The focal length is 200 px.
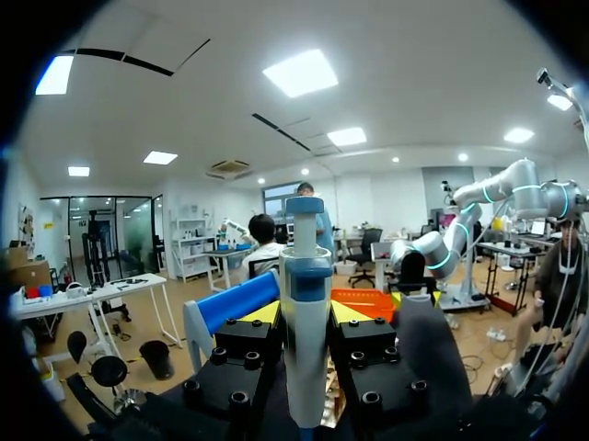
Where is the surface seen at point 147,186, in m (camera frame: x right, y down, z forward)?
(-4.588, -1.270, 4.269)

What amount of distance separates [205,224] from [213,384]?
5415 mm

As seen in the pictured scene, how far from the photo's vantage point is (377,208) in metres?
5.135

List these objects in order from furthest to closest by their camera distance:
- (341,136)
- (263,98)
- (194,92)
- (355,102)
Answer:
(341,136)
(355,102)
(263,98)
(194,92)

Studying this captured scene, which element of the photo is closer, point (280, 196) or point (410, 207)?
point (410, 207)

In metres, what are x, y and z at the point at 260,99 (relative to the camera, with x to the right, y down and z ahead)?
(-0.517, -1.557, 1.910)

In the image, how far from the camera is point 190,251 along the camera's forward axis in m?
4.129

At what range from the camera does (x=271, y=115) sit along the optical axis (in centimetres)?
230.5

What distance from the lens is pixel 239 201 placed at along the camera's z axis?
5.886 metres

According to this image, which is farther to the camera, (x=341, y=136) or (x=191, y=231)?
(x=191, y=231)

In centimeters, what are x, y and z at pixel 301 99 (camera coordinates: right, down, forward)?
(-3.6, -159.7, 200.5)

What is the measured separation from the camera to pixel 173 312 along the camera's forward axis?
2.206m

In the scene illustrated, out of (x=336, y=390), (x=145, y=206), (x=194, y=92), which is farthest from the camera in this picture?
(x=145, y=206)

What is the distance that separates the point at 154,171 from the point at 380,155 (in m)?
5.195

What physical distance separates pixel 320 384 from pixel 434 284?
1.532 feet

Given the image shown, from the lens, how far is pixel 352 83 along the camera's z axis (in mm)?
1677

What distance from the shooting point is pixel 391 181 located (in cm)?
494.5

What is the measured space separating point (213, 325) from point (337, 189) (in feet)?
18.159

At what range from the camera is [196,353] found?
0.978 ft

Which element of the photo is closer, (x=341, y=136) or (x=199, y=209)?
(x=341, y=136)

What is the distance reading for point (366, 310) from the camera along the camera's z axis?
655 mm

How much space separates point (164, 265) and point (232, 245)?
315.6 centimetres

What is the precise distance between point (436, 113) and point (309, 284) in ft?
10.802
